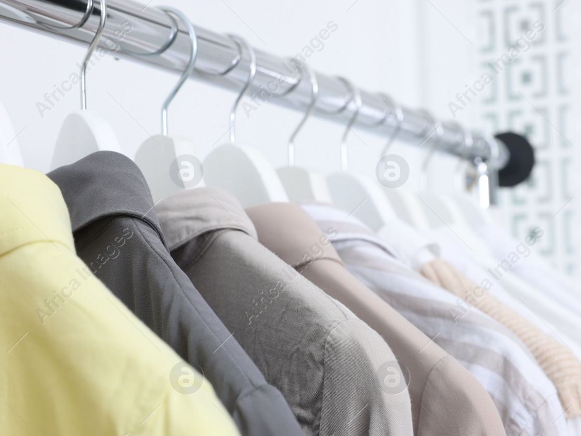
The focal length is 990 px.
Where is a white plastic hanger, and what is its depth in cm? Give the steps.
Position in the image: (168, 149)
Opposite edges: (166, 195), (181, 12)
Size in pixels = √((181 - 166)² + (195 - 12)²) = 184 px
Physical size ≈ 11.6 cm
Distance from the camera = focal length × physical size / size in pixels = 990 × 11.6 / 184 = 62.4 cm
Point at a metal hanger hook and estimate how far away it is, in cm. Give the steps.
Position in the image: (189, 65)
Opposite edges: (166, 134), (184, 14)
Size in pixels = √((184 - 166)² + (134 - 14)²) = 121 px
Physical size ≈ 8.1 cm
Distance from the camera = focal length × physical size / size in pixels = 990 × 8.1 / 121 = 66.3 cm
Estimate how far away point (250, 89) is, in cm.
73.8
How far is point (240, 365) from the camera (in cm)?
46.0
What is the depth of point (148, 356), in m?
0.427
